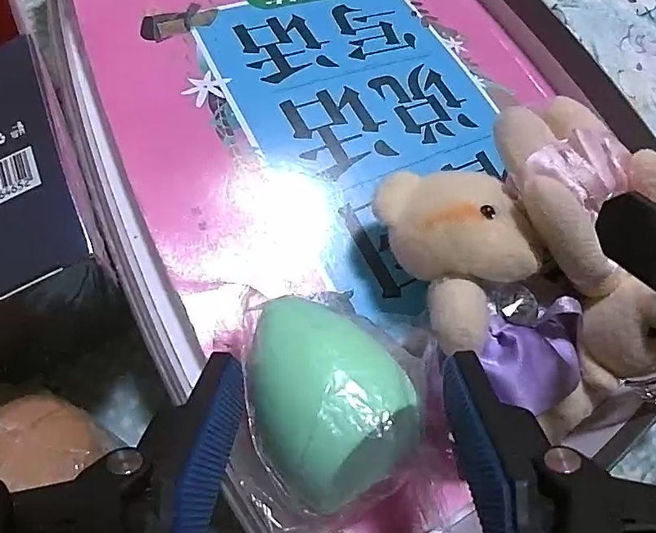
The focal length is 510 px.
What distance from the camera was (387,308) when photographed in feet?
0.545

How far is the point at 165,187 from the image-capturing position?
0.544 ft

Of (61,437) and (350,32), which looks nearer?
(61,437)

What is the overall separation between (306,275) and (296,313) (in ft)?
0.161

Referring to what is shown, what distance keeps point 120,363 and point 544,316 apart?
13.3 centimetres

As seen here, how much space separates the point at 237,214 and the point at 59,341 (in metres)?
0.073

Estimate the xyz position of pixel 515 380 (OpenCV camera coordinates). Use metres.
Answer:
(0.052, 0.032, 0.132)

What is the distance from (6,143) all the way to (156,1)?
132mm

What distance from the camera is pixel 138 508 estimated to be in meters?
0.070

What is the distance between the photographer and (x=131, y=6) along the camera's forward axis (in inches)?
7.52

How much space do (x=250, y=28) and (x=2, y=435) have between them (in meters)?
0.184

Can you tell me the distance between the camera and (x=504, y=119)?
16.0cm

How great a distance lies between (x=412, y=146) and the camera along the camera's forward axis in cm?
19.4

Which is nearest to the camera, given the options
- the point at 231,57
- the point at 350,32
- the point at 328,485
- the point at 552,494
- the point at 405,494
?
the point at 552,494

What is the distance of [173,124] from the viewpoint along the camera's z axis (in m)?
0.175

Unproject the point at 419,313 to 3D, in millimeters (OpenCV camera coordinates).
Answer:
(31, 16, 168)

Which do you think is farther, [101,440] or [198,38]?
[198,38]

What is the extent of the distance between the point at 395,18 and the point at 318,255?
135mm

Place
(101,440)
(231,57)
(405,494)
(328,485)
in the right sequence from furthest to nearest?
1. (231,57)
2. (405,494)
3. (101,440)
4. (328,485)

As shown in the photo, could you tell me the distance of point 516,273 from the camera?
141 millimetres

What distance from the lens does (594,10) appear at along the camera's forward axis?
0.275m

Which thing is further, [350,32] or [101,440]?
[350,32]

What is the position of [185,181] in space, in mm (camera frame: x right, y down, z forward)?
(-50, -29, 168)
